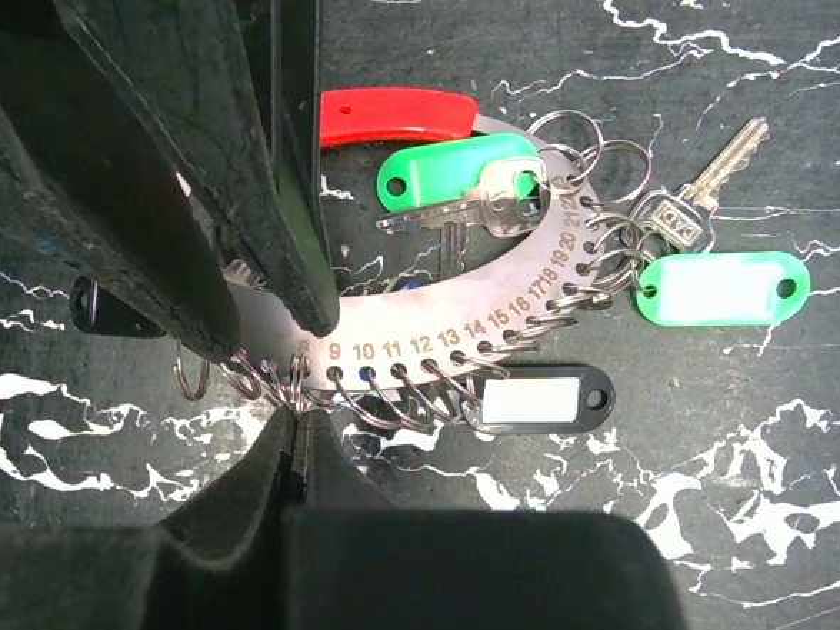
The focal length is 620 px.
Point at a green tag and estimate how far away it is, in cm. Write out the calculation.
Pixel: (715, 289)
Edges: (644, 290), (809, 287)
Size in the image = √((809 - 644)² + (290 - 287)²) = 165 px
Real size ≈ 4.6 cm
Distance = focal length × real size / size in the image = 620 × 4.6 / 165 = 17.3 cm
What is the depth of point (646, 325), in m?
0.19
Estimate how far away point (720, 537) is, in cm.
19.2
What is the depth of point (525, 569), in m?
0.03
